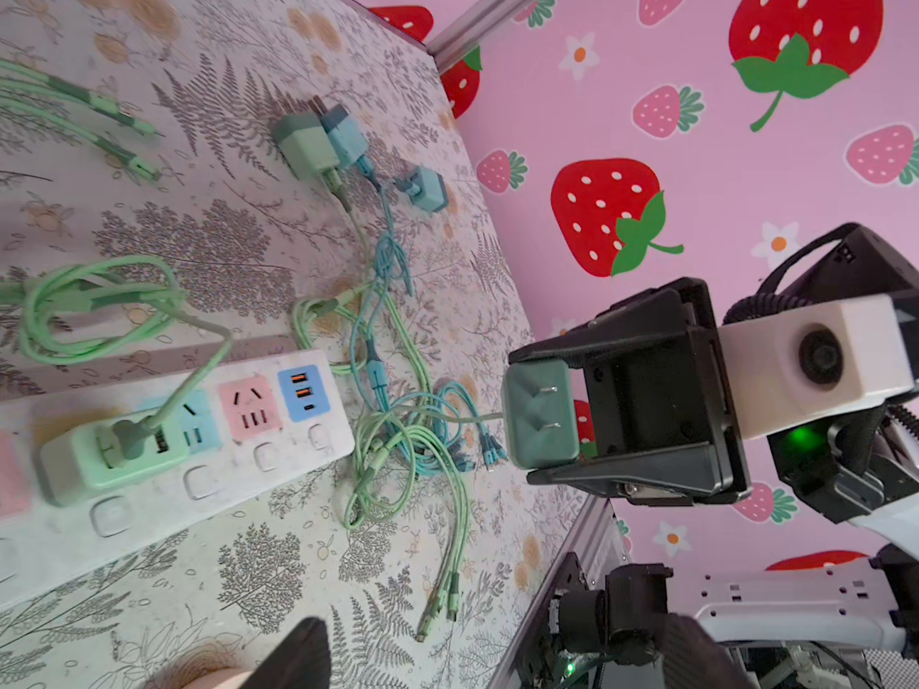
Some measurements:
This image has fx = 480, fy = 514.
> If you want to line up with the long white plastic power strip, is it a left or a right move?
left
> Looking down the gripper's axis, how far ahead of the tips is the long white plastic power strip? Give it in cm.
7.8
